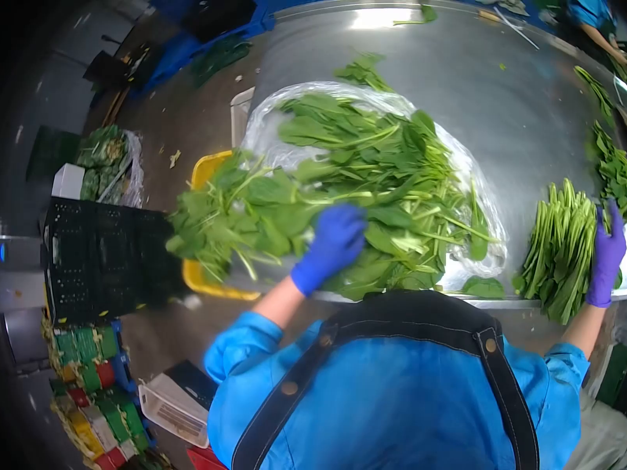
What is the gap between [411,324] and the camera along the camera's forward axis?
0.231 m

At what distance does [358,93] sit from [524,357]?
0.617 m

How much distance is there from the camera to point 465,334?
0.204 metres

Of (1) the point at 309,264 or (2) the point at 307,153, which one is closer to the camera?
(1) the point at 309,264

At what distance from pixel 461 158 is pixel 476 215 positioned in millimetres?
142

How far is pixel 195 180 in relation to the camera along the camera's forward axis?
0.941 metres

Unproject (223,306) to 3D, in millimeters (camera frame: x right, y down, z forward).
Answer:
(-623, 477, 1525)

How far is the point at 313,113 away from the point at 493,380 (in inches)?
23.88

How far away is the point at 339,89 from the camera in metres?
0.544

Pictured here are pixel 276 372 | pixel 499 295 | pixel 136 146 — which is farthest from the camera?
pixel 136 146

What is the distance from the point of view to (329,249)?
378mm

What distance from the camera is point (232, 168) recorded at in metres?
0.581

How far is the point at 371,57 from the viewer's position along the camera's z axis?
558mm

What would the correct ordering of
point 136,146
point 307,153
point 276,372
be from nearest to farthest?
point 276,372, point 307,153, point 136,146

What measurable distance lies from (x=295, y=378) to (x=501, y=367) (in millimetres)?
207

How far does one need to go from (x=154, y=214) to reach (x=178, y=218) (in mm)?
543

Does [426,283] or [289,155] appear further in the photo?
[289,155]

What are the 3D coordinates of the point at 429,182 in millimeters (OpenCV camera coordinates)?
(237, -113, 453)

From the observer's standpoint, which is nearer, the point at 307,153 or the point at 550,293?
the point at 550,293

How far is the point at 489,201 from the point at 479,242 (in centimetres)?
9.8

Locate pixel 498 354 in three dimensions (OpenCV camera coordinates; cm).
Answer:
(18.8, 12.2, 17.1)

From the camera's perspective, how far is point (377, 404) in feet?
0.526

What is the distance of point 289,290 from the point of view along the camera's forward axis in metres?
0.393
